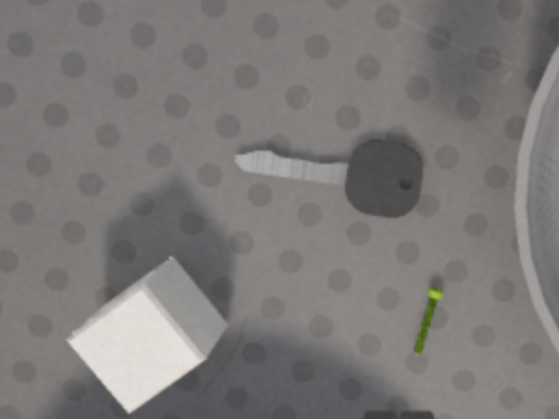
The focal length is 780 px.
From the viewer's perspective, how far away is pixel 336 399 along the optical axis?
260mm

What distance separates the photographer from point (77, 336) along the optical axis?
239 millimetres

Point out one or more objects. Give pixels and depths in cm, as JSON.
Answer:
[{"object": "block", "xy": [149, 334], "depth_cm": 23.5}, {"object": "bolt", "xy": [427, 319], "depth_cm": 24.4}]

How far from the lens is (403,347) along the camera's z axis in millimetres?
252

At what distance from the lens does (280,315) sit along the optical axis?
0.257 metres

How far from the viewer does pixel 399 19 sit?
0.748ft
